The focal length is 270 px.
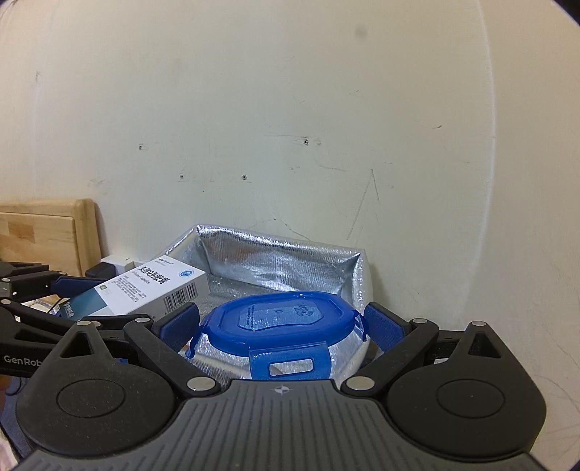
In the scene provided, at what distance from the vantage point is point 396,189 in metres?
0.399

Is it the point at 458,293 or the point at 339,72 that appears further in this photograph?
the point at 458,293

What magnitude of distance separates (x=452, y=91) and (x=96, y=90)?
738 mm

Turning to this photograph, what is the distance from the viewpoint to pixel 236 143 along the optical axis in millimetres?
434

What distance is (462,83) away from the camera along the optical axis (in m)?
0.315

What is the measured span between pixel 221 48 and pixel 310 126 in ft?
0.736

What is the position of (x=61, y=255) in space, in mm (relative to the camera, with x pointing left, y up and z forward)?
(576, -35, 543)

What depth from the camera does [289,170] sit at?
1.410 ft

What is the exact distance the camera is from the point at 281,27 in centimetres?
35.4

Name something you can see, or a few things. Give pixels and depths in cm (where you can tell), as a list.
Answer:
- wooden board (44, 236)
- blue lid (279, 315): 12.4 cm
- foil bag (283, 265): 43.2 cm

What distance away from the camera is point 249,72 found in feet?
1.282

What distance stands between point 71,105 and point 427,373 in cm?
82.3

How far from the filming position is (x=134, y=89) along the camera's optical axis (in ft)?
1.440

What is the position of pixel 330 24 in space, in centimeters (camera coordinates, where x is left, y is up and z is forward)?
(-8.4, 36.3, 33.5)

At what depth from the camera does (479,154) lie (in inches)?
13.53

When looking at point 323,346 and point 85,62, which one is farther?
point 85,62

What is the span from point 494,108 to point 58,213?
0.964 meters

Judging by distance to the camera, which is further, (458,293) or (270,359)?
(458,293)
